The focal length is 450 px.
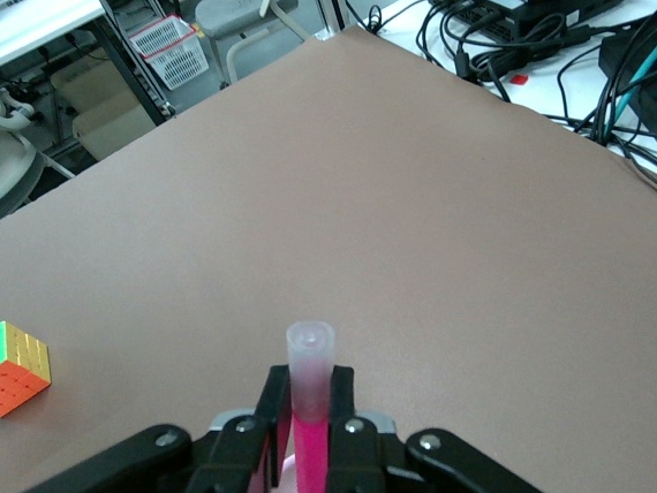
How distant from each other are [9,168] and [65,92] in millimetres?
976

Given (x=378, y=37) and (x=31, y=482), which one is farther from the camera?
(x=378, y=37)

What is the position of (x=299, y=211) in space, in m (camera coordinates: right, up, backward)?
(-0.035, 0.042, -0.533)

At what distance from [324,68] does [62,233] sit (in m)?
0.47

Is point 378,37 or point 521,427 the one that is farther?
point 378,37

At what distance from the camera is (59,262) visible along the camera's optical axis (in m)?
0.61

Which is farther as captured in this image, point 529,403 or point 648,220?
point 648,220

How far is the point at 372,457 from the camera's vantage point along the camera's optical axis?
0.10m

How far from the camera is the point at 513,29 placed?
1.971 feet

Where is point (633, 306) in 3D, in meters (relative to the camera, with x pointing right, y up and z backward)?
(0.242, -0.048, -0.347)

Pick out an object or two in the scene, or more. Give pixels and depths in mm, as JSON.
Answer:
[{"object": "colour cube", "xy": [6, 369], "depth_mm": 443}, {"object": "magenta-pink marker", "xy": [311, 358], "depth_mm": 145}]

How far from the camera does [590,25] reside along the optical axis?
606mm

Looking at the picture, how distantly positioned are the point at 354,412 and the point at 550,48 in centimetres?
62.3

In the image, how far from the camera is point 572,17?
0.60 meters

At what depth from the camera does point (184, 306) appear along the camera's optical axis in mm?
493

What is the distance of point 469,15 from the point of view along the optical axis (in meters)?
0.67

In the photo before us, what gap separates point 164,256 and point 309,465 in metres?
0.44

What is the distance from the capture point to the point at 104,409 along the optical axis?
1.444 feet
